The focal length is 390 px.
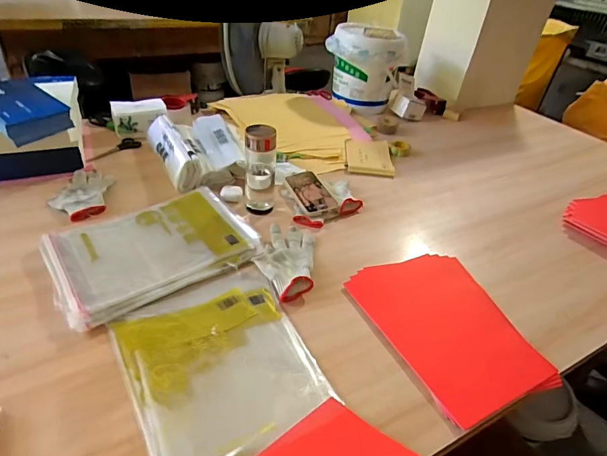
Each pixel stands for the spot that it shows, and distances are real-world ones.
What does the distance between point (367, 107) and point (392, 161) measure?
32.6 cm

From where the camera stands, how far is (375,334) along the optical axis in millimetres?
624

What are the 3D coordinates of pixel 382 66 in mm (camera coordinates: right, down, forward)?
(263, -536, 1293)

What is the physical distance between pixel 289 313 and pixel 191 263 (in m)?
0.200

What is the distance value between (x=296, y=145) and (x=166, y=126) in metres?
0.369

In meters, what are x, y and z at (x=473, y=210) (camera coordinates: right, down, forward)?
(0.412, -0.043, 0.944)

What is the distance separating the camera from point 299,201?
898 millimetres

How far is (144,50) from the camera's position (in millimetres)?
2381

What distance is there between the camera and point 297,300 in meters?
0.676

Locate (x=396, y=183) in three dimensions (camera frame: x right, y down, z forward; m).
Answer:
(0.248, -0.119, 1.036)

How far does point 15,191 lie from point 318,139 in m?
0.774

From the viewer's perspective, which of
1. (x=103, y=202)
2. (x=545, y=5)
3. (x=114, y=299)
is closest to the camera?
(x=114, y=299)

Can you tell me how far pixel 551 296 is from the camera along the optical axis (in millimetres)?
766

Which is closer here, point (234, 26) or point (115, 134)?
point (115, 134)

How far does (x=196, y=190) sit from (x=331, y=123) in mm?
558

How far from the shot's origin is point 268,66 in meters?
1.491

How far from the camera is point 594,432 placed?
1307 mm

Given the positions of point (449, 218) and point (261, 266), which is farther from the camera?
point (449, 218)

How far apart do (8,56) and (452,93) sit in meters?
2.239

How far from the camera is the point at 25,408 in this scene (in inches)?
19.27

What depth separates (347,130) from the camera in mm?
1217

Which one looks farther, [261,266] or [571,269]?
[571,269]

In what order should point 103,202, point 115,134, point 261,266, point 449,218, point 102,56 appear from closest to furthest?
point 261,266
point 103,202
point 449,218
point 115,134
point 102,56
